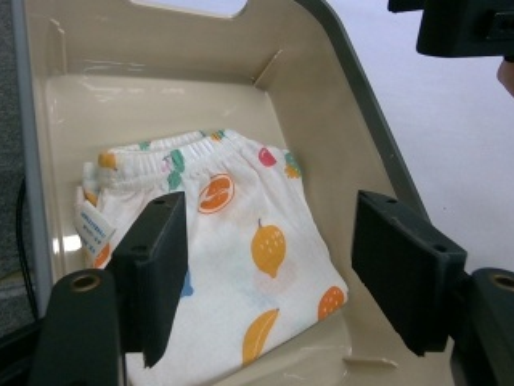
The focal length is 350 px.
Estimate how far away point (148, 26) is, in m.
0.23
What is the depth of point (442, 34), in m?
0.13
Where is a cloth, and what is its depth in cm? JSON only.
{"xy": [264, 285], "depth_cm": 22.5}
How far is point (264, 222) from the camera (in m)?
0.24
